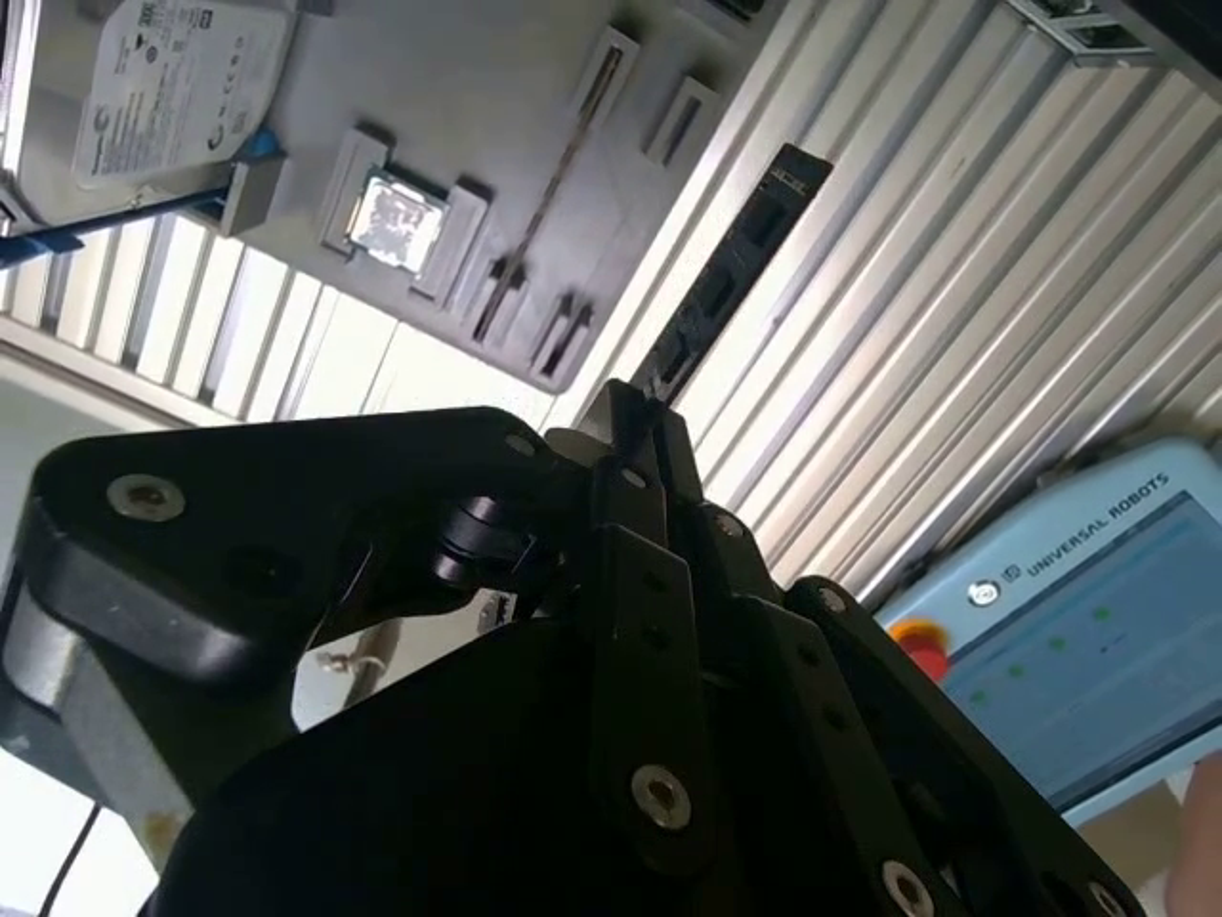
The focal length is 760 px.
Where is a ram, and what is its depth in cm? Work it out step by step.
Pixel: (736, 258)
Edge pixels: (650, 393), (809, 155)
Size in the image = √((809 - 650)² + (393 - 155)²) = 286 px
True size ≈ 5.3 cm
Depth = focal length × true size / size in the image = 760 × 5.3 / 286 = 14.1 cm
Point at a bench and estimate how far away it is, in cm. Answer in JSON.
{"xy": [919, 287], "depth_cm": 36.0}
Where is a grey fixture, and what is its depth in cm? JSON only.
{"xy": [478, 107], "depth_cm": 31.8}
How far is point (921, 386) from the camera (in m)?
0.385
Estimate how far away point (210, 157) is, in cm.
28.9
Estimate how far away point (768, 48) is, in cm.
31.3
